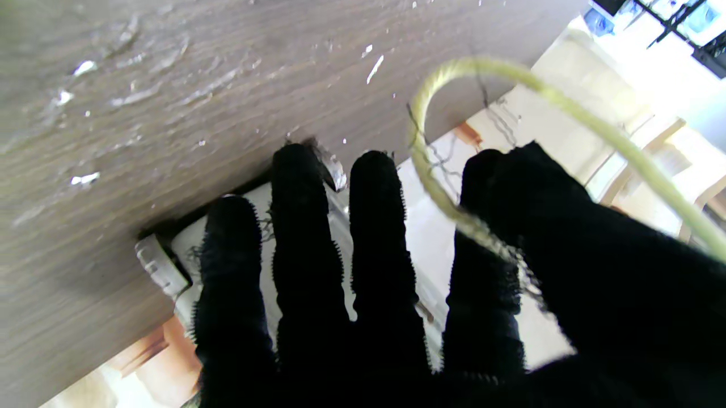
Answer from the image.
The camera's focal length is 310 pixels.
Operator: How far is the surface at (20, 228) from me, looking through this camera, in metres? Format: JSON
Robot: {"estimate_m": 0.171}
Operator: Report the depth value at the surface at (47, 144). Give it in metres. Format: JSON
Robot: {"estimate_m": 0.145}
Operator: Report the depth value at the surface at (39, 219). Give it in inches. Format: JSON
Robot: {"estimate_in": 6.9}
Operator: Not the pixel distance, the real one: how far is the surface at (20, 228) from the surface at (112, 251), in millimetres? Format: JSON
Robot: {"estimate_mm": 78}
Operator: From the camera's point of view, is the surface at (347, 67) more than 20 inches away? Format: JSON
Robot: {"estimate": false}
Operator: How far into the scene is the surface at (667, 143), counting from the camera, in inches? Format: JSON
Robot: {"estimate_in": 27.4}
